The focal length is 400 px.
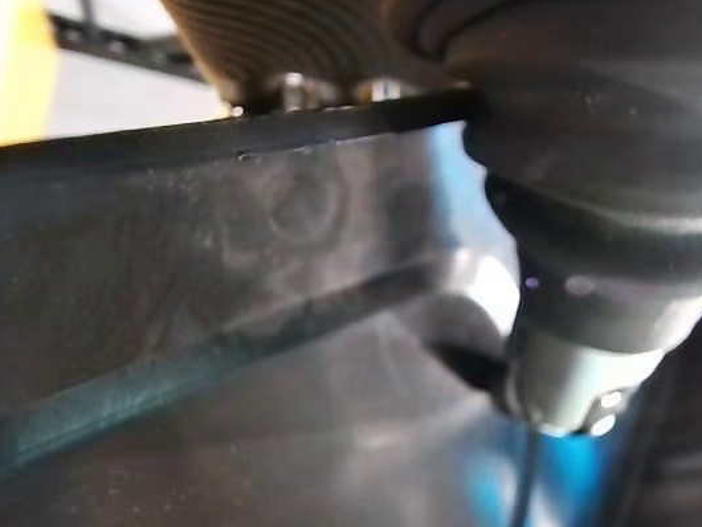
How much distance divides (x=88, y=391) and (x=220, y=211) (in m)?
0.041

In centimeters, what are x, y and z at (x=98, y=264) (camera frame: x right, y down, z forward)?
(-4.3, 0.0, 7.2)

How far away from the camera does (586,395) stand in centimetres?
7.1

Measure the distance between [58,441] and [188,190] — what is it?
0.051 meters

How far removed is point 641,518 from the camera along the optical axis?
13.6cm

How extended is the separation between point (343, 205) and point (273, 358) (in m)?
0.038

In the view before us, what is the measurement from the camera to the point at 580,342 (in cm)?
6.3

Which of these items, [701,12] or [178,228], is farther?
[178,228]

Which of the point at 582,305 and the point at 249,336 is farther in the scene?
the point at 249,336

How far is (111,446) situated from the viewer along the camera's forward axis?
0.251 feet

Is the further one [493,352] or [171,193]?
[493,352]

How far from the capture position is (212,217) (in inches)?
3.11

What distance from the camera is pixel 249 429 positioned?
8.8 cm

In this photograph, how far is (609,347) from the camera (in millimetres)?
62

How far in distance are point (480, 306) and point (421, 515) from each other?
2.38 inches

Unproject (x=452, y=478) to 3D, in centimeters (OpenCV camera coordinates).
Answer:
(3.0, 6.3, 11.2)

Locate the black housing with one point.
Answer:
[199, 417]

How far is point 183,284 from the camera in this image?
0.260 ft
